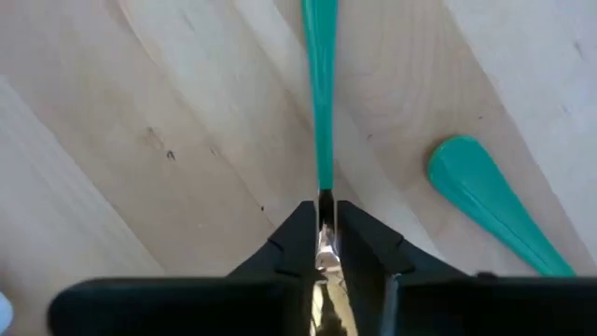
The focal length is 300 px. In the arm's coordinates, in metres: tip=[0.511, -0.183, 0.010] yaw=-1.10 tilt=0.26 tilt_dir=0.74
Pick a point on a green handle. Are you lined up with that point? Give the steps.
Green handle: at (321, 103)
Spot straight below the gripper: (327, 212)
Offset right in the picture ≈ -0.003 m
Offset up in the picture ≈ 0.042 m
Picture right, in the arm's axes = (cos(yaw), sin(yaw)) = (cos(-1.10), sin(-1.10)) = (0.454, -0.891)
Picture up, in the arm's axes = (-sin(yaw), cos(yaw)) = (0.891, 0.454)
Move = offset right × picture right + offset up × picture up = -0.003 × (0.454, -0.891) + 0.042 × (0.891, 0.454) = (0.036, 0.022) m
Goal = tip + move = (0.511, -0.183) + (0.036, 0.022) = (0.547, -0.161) m
Length of the move = √(0.036² + 0.022²) = 0.042 m
Lined up (within 0.02 m)? 0.042 ≥ 0.02, so no
